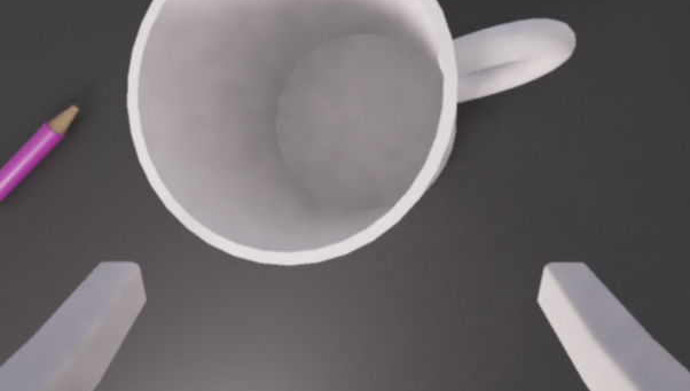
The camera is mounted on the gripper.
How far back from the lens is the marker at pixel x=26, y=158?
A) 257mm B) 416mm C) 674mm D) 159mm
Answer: A)
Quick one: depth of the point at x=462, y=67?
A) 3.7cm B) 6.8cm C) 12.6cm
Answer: C)
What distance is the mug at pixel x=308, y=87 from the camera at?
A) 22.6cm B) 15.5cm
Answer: A)
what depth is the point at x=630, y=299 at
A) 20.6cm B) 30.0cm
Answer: A)
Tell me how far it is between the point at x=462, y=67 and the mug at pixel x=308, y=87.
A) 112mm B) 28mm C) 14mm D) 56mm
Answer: A)
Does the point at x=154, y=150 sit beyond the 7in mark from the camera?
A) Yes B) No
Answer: B)
